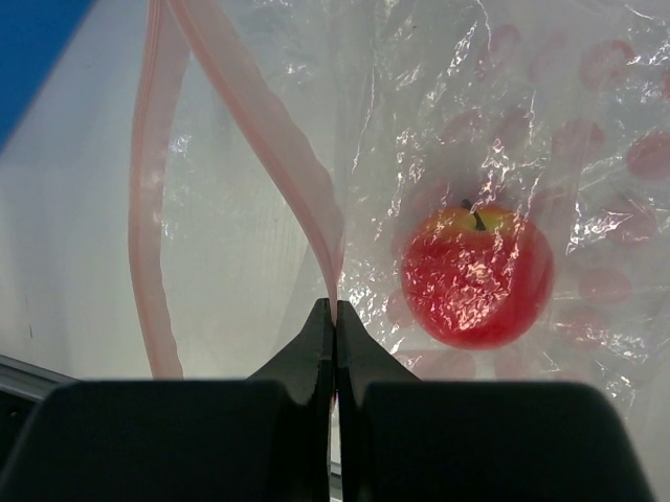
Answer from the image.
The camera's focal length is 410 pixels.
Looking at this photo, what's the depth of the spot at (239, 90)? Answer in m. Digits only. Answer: 0.265
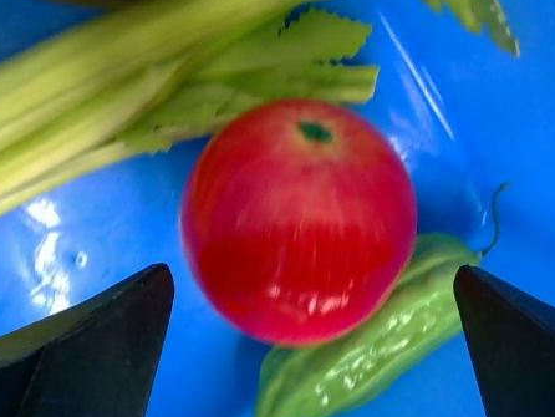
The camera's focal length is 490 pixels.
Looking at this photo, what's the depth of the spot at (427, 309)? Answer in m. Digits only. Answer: 0.194
